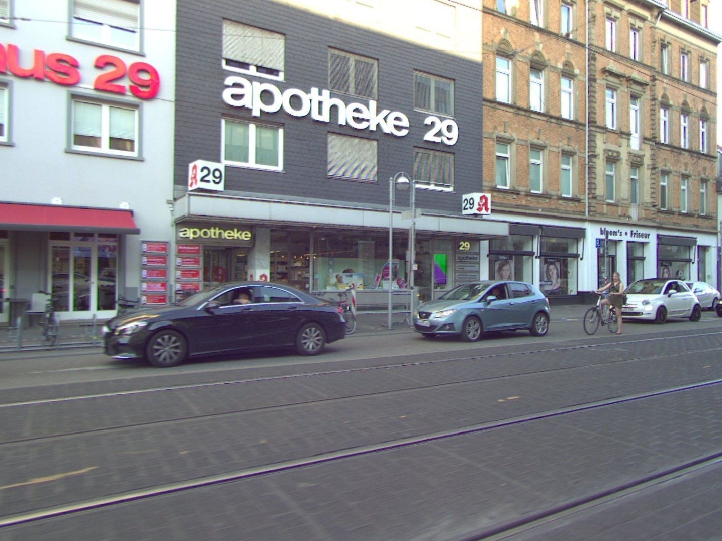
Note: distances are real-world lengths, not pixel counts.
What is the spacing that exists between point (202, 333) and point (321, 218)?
826cm

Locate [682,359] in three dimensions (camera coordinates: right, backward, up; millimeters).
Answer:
(5296, -8466, -1409)

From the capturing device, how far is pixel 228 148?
632 inches

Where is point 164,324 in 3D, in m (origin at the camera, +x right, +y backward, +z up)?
(-3.31, -8.18, -0.88)

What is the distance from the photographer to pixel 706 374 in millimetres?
7432

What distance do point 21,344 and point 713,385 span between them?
12304 millimetres

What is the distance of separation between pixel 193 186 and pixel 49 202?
3.90 m

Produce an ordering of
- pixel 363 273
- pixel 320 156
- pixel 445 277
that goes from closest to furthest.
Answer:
pixel 320 156 → pixel 363 273 → pixel 445 277

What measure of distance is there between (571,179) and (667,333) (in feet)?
49.6

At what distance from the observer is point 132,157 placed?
14446 mm

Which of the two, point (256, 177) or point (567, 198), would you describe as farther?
point (567, 198)

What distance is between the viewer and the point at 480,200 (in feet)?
66.5

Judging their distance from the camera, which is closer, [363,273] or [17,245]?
[17,245]

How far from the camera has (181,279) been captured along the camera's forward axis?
1523 centimetres

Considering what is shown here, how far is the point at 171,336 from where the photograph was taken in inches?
322

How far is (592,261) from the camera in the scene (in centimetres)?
2632

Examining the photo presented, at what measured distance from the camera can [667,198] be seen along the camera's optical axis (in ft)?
101

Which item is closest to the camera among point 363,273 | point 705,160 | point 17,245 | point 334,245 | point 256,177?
point 17,245

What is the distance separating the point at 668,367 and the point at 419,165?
14063mm

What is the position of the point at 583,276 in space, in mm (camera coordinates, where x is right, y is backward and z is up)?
(11417, -26096, -261)

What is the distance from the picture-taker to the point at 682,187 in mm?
31643

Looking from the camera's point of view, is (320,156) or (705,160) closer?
(320,156)

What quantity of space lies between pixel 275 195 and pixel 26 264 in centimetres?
759
